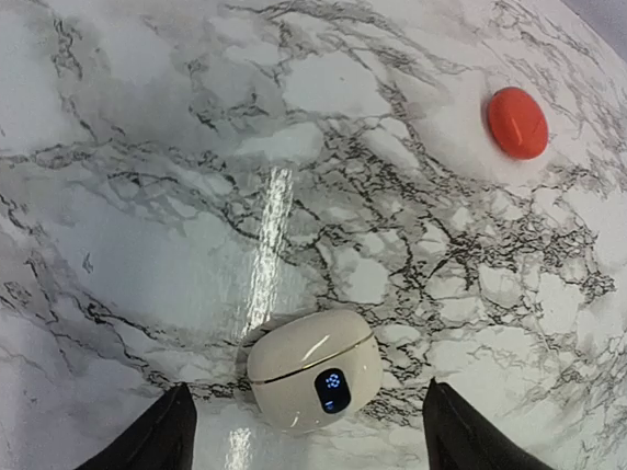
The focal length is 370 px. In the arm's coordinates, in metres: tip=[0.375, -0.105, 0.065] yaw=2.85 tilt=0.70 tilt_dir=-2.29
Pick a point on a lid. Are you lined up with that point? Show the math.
Lid: pixel (312, 339)
Where the gripper would land if it went straight down: (277, 377)
Error right in the picture ≈ 0.015 m
Error up in the picture ≈ 0.014 m
Picture right, in the arm's axes = (cos(yaw), sin(yaw)) = (cos(2.85), sin(2.85)) = (-0.958, 0.287)
Picture up, in the arm's axes = (-sin(yaw), cos(yaw)) = (-0.287, -0.958)
Move = error right * picture right + error up * picture up = 0.015 * (-0.958, 0.287) + 0.014 * (-0.287, -0.958) = (-0.018, -0.009) m
New position = tip + move = (0.375, -0.105) + (-0.018, -0.009) = (0.357, -0.114) m
Distance to move = sqrt((-0.018)^2 + (-0.009)^2) = 0.02012 m
Lined up (within 0.02 m)? 0.02012 >= 0.02, so no
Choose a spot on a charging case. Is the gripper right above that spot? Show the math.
Charging case: pixel (315, 368)
Where the gripper would land if it went straight down: (277, 377)
Error right in the picture ≈ 0.014 m
Error up in the picture ≈ 0.003 m
Picture right, in the arm's axes = (cos(yaw), sin(yaw)) = (cos(2.85), sin(2.85)) = (-0.958, 0.287)
Picture up, in the arm's axes = (-sin(yaw), cos(yaw)) = (-0.287, -0.958)
Move = error right * picture right + error up * picture up = 0.014 * (-0.958, 0.287) + 0.003 * (-0.287, -0.958) = (-0.014, 0.001) m
New position = tip + move = (0.375, -0.105) + (-0.014, 0.001) = (0.361, -0.104) m
Distance to move = sqrt((-0.014)^2 + 0.001^2) = 0.014 m
Lined up (within 0.02 m)? 0.014 < 0.02, so yes
